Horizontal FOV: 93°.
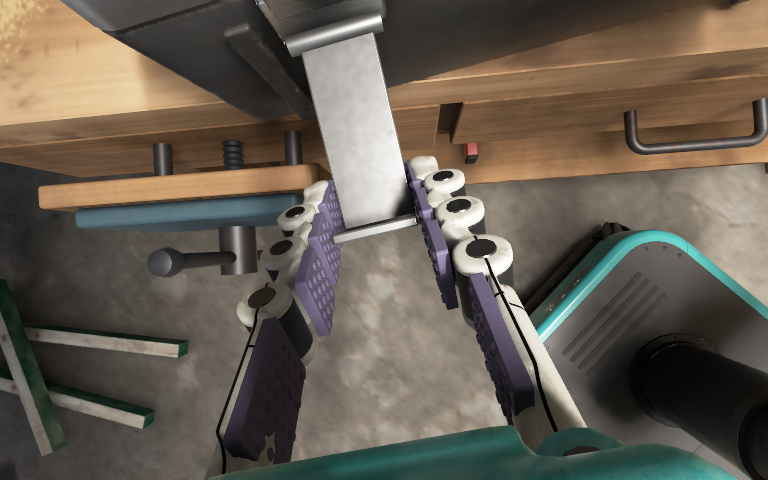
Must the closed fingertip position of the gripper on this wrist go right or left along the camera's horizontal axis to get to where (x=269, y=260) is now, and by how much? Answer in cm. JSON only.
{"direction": "left", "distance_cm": 3.2}

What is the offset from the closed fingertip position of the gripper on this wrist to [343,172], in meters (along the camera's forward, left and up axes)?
(0.008, 0.014, 0.018)

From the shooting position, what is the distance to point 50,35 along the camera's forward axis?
27.6 cm

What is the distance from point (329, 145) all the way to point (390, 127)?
2.7 cm

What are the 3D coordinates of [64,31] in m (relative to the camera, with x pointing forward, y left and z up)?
(0.275, 0.241, 0.157)

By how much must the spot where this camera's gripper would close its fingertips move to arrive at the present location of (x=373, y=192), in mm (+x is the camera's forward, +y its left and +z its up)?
(8, 1, 9)

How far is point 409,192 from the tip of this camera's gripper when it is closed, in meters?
0.02

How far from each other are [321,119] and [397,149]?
35 mm

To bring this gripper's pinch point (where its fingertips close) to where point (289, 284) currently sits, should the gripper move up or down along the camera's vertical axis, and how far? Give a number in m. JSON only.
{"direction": "down", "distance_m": 0.025}

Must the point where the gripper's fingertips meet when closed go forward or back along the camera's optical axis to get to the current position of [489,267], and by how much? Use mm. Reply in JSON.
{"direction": "back", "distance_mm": 62}

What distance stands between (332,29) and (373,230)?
8.5cm

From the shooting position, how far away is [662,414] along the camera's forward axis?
28.89 inches

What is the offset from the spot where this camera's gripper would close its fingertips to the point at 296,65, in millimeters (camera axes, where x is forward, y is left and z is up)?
(39, 42, 79)

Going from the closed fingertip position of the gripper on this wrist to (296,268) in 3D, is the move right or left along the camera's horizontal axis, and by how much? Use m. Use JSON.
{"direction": "left", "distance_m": 0.023}

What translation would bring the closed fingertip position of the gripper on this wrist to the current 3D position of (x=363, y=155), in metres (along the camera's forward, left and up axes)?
(0.007, 0.005, 0.025)

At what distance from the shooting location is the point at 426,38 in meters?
0.19

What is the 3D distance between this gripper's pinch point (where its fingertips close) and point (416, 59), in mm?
116

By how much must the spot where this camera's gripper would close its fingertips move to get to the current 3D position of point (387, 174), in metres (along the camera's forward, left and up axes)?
(0.007, -0.005, 0.017)

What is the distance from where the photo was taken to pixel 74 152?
14.11 inches

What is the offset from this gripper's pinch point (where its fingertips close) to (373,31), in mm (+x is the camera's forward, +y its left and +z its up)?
(0, 1, 74)
